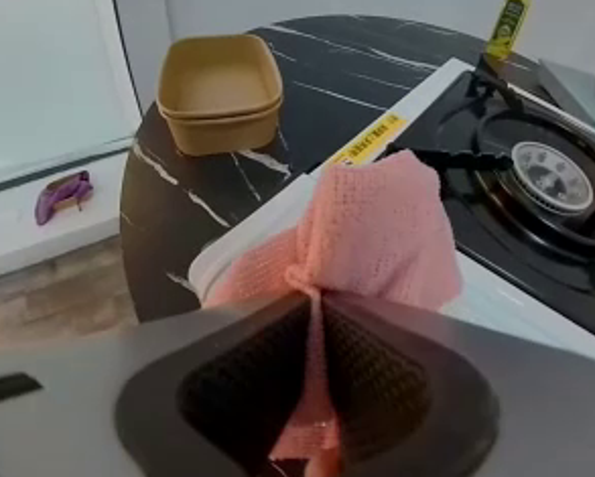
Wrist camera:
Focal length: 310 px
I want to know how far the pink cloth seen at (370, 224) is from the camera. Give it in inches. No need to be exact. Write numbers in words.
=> four inches
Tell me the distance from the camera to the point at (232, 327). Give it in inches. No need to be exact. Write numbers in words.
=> four inches
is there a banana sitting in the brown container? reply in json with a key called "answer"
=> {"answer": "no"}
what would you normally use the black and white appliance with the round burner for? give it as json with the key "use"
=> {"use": "cooking food"}
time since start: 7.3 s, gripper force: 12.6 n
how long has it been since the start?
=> 7.3 s
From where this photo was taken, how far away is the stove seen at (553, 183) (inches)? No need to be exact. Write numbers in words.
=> seven inches
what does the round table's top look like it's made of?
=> it looks like black marble with white veins, or something made to look like it.
